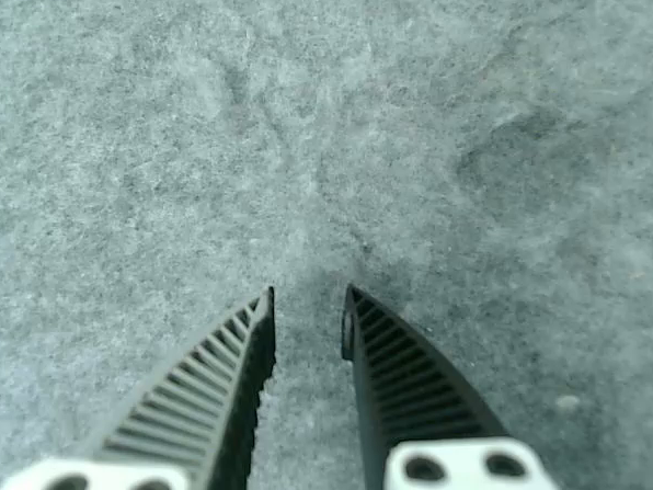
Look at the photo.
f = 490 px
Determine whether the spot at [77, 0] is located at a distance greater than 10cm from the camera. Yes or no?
Yes

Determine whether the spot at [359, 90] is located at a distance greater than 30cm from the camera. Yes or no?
No

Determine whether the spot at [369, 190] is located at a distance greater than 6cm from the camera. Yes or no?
Yes

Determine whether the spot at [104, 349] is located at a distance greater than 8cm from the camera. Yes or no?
Yes

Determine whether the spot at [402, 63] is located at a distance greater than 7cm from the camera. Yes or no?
Yes

